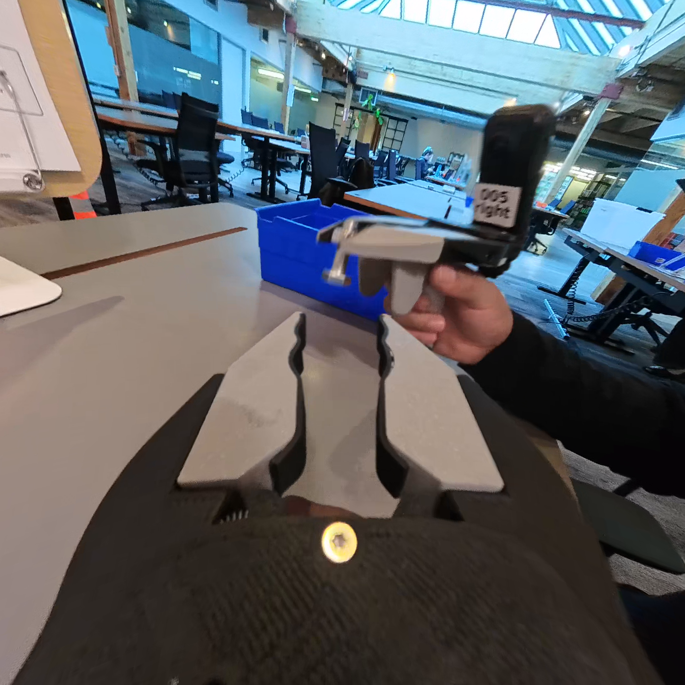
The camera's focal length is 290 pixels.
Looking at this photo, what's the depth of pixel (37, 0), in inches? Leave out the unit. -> 8.8
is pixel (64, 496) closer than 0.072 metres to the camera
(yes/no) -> No.
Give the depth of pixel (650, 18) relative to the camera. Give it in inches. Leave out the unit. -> 169.9
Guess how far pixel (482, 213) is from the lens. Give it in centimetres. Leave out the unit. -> 24.7
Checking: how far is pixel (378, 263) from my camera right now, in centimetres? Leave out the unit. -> 22.3
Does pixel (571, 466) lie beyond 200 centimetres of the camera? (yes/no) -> No.
